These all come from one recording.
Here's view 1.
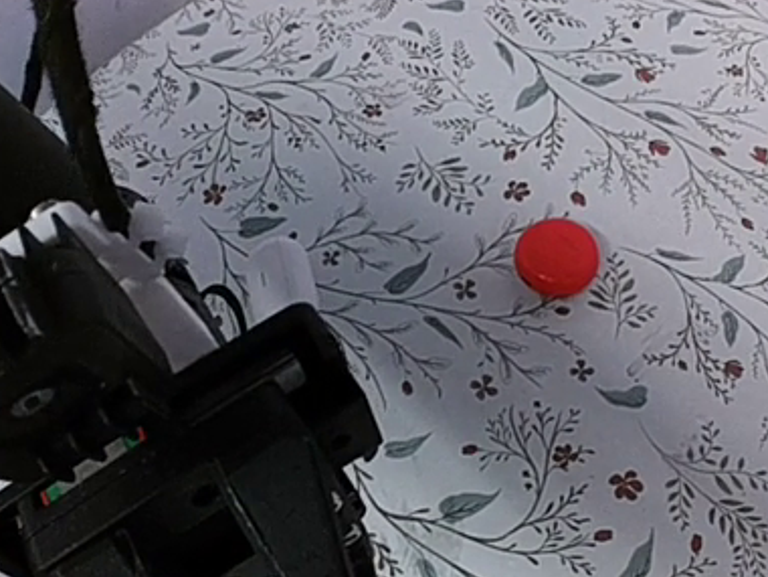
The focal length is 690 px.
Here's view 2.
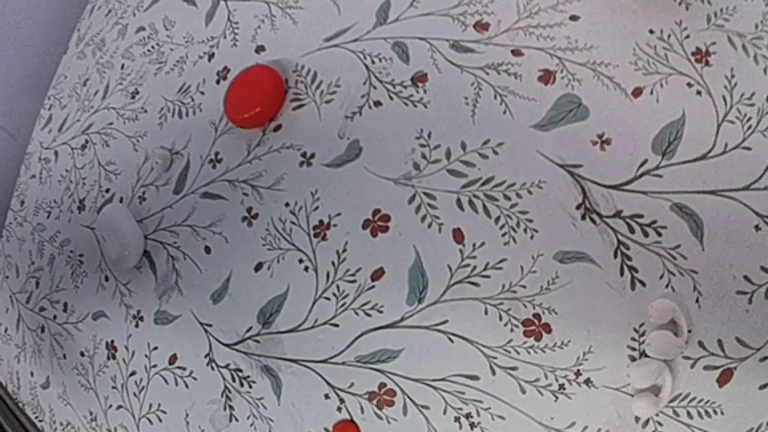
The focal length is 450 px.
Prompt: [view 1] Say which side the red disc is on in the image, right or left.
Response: right

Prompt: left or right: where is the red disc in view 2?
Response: left

